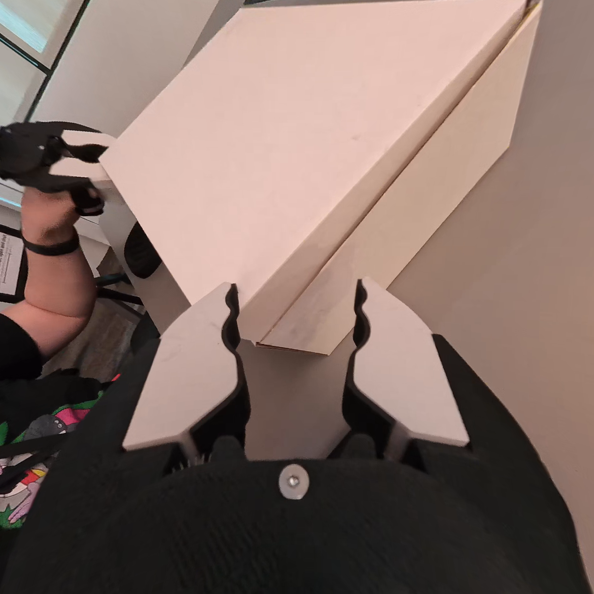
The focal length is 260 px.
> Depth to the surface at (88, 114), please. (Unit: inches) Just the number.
84.1
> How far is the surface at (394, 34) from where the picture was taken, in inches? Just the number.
6.3
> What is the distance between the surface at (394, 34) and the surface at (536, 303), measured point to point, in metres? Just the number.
0.195
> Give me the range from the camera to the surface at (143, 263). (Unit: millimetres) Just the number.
461
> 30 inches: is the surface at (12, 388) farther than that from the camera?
no
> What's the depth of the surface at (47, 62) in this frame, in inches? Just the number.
75.2
